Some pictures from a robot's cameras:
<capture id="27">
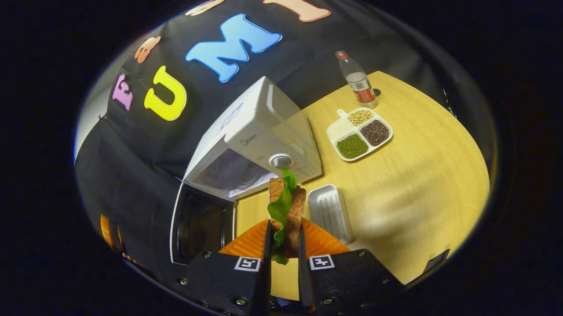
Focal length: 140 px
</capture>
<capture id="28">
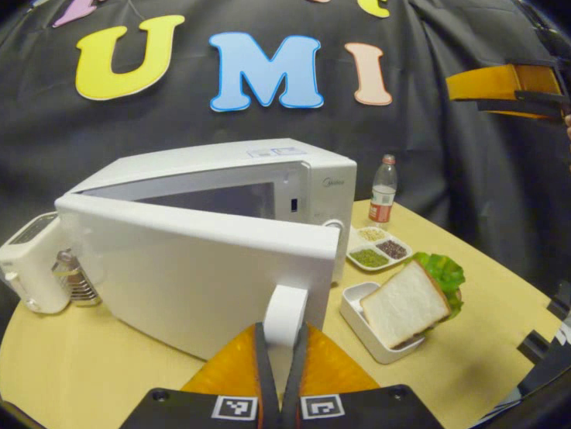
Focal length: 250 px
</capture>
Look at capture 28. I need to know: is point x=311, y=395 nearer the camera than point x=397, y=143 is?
Yes

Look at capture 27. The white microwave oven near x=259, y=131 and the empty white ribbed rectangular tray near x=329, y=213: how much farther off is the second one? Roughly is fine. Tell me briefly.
by 55 millimetres

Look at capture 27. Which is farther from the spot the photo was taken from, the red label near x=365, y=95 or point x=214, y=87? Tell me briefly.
Point x=214, y=87, I'd say.

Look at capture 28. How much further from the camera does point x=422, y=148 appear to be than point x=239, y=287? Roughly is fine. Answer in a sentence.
I'd say 728 millimetres.

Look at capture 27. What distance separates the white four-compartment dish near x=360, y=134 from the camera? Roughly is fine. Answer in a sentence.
I'd estimate 312 millimetres.

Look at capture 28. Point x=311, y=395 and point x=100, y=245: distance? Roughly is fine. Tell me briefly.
About 234 millimetres, straight-line.

